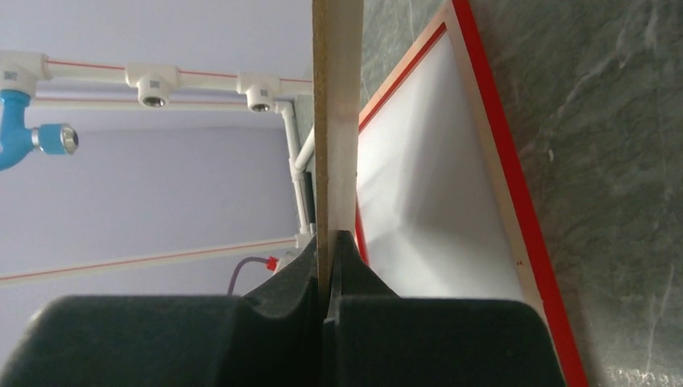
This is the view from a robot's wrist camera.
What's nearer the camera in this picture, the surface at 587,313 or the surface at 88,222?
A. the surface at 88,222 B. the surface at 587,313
B
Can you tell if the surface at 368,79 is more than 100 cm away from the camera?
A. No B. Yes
A
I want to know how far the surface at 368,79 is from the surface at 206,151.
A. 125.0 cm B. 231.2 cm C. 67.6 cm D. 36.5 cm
C
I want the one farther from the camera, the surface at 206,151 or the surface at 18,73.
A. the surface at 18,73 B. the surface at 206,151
B
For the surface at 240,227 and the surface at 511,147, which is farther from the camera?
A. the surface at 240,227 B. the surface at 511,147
A
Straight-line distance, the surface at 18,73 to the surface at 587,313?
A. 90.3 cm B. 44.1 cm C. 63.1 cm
C
